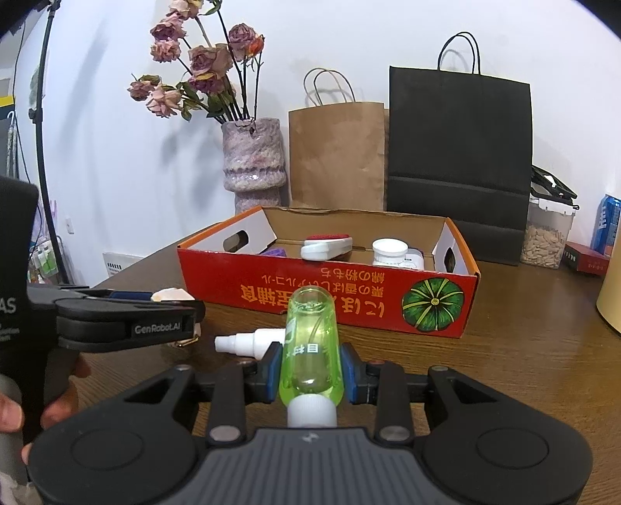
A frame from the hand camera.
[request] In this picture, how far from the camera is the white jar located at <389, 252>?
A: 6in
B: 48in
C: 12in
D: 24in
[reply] C
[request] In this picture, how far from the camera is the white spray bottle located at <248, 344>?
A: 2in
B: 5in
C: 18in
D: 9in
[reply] D
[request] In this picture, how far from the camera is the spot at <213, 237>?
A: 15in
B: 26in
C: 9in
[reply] A
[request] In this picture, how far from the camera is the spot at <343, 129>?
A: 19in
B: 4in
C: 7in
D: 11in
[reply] A
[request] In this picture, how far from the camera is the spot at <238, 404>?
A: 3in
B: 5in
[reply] A
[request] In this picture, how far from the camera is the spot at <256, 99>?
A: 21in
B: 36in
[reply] A
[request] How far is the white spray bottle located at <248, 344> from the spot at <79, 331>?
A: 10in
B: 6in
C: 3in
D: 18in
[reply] B
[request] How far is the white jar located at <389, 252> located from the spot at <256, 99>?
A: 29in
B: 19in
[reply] B
